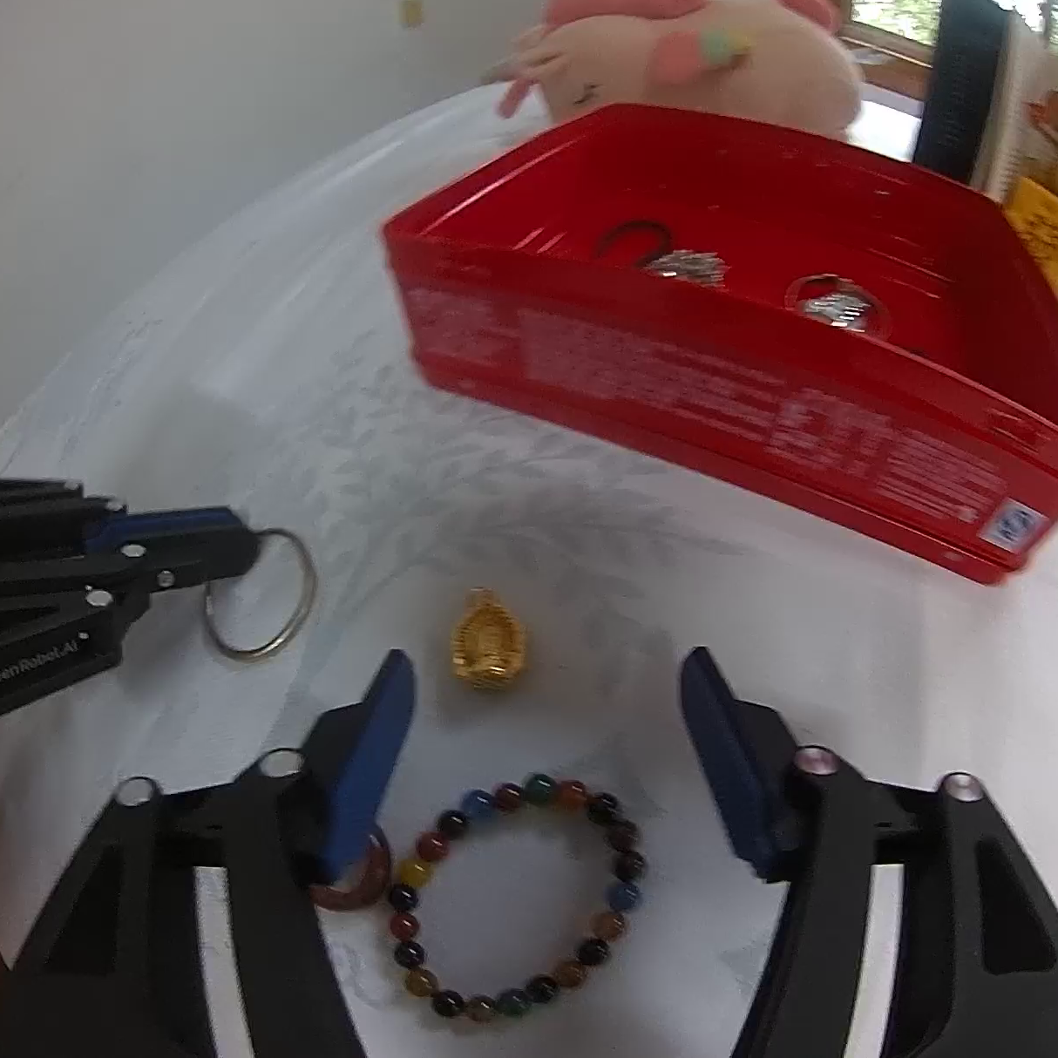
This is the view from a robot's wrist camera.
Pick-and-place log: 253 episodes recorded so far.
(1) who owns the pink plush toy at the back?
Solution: Can't tell from the photo.
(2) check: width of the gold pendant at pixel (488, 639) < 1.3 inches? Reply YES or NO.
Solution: YES
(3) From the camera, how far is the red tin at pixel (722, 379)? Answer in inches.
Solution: 5.4 inches
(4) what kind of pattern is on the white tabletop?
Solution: It has a faint grey pattern of leafy branches.
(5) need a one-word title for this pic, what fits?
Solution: Jewelry
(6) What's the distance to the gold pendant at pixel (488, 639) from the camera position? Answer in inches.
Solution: 5.5 inches
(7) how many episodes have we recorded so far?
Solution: We've recorded 253 episodes so far.
